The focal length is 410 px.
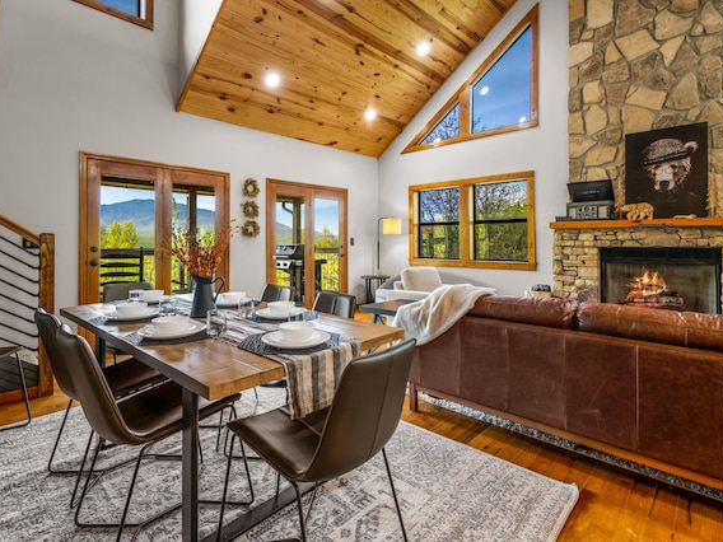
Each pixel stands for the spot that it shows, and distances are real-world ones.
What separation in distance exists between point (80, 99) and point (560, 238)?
5.45 meters

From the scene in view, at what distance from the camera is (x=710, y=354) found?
5.54 ft

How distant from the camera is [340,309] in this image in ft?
8.42

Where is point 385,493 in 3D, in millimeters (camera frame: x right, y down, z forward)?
(109, 1031, 1913)

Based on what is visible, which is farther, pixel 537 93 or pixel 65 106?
pixel 537 93

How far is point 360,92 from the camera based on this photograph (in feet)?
18.4

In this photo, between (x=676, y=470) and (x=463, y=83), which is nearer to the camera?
(x=676, y=470)

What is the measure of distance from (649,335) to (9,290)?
15.4 feet

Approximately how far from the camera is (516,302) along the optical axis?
89.4 inches

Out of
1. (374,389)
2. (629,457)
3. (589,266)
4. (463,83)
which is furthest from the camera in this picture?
(463,83)

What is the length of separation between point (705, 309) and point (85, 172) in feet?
21.1

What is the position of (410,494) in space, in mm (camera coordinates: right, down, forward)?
(226, 1030, 1900)

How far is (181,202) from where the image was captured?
187 inches

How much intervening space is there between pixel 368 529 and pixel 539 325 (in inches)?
50.6

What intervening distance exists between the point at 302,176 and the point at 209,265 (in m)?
4.18

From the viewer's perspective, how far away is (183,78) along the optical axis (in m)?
4.56

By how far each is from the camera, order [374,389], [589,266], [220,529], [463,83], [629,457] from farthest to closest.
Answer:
[463,83]
[589,266]
[629,457]
[220,529]
[374,389]

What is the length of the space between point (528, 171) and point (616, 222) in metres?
1.34

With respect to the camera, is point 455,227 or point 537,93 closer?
point 537,93

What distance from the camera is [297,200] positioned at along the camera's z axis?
5.96m

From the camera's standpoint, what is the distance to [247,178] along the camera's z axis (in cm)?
531

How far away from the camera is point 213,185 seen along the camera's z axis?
4.99m

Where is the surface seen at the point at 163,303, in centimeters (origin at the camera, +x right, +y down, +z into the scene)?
(-122, 20, 254)
